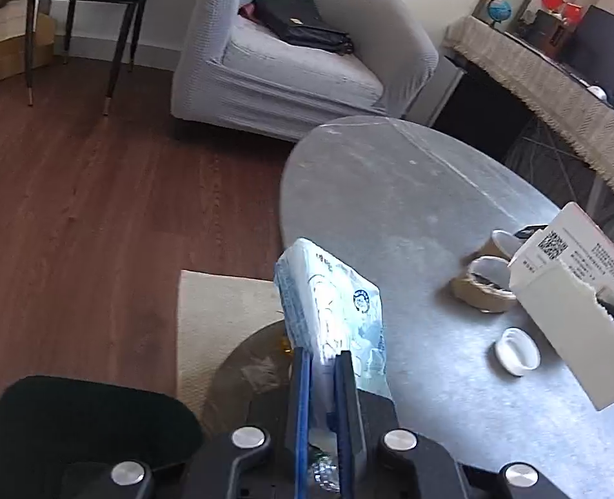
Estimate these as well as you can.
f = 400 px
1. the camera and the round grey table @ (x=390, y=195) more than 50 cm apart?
no
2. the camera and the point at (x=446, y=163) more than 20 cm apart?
yes
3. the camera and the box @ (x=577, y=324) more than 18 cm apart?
no
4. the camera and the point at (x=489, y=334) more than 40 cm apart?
no
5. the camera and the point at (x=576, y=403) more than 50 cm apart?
no
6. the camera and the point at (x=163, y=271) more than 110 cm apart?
no
